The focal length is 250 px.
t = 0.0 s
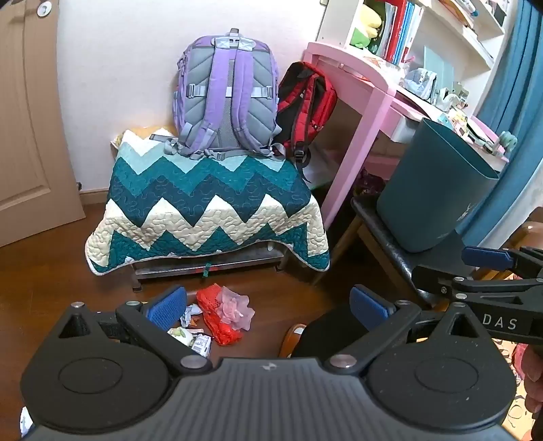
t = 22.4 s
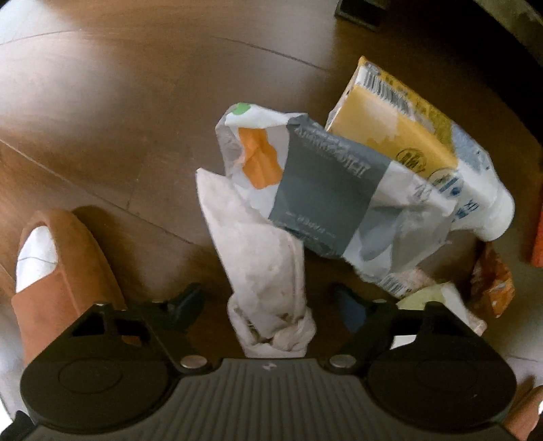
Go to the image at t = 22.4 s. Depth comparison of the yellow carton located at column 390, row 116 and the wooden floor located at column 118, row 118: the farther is the wooden floor.
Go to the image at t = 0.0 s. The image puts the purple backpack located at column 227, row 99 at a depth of 71.1 cm.
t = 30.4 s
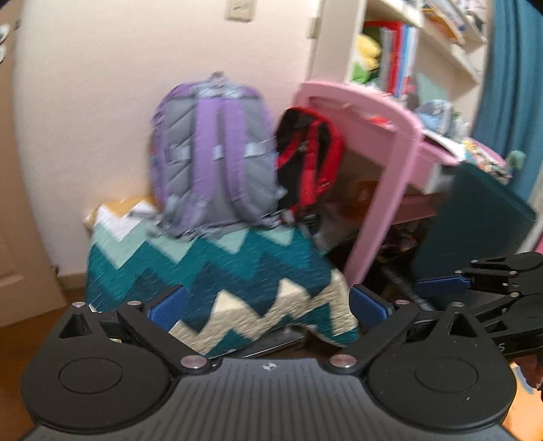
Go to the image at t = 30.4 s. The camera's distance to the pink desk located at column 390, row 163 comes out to 50.2 cm.
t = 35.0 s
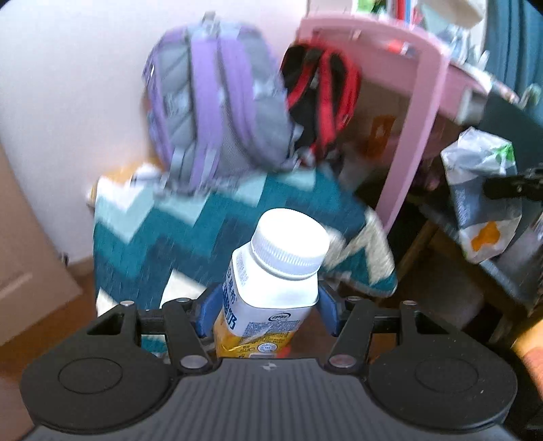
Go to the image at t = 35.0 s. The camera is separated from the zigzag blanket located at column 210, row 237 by 46.4 cm.
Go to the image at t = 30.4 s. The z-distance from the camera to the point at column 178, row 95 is 56.2 cm.
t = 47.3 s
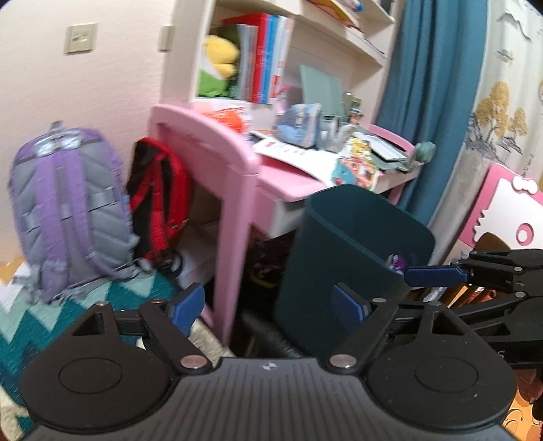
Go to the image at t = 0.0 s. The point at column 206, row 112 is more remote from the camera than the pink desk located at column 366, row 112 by 11.0 cm.
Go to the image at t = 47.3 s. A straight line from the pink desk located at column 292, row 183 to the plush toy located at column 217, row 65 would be 40.8 cm long.
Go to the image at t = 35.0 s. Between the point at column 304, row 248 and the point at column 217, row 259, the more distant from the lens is the point at column 217, row 259.
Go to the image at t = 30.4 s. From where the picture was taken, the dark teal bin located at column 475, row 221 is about 35.0 cm away.
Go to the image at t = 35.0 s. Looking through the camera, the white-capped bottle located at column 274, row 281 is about 11.8 cm away.
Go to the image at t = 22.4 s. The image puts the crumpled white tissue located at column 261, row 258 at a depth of 12.4 cm.
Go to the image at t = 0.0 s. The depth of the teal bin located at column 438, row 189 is 45.0 cm.
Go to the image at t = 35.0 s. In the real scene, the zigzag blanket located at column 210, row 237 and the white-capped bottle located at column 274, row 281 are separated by 36.3 cm, point to point.
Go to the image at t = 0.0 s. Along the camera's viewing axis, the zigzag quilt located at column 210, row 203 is 62.7 cm out.
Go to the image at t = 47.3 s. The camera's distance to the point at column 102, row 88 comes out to 51.3 cm.
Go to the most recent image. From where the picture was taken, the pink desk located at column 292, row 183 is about 43.2 cm away.
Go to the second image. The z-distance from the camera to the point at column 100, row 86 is 13.5 cm.
